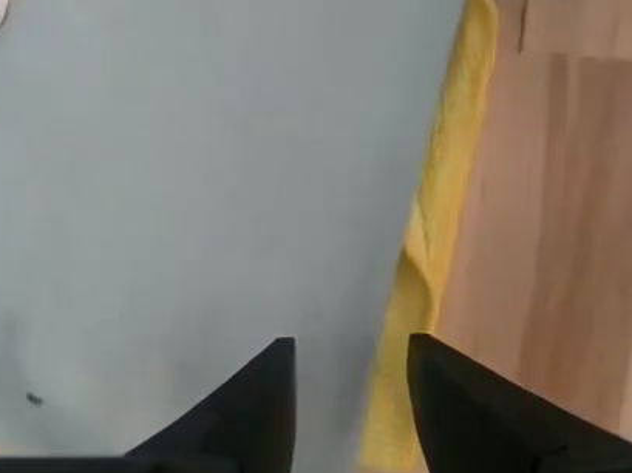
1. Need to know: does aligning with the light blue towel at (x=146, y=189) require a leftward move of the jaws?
yes
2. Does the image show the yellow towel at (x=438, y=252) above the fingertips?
yes
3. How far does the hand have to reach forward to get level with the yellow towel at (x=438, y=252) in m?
0.030 m
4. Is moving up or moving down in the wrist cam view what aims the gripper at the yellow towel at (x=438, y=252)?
up
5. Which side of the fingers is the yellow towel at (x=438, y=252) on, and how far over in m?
right: 0.026 m
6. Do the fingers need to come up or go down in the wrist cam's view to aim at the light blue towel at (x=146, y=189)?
up
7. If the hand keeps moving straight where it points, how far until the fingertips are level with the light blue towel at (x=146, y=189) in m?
0.048 m
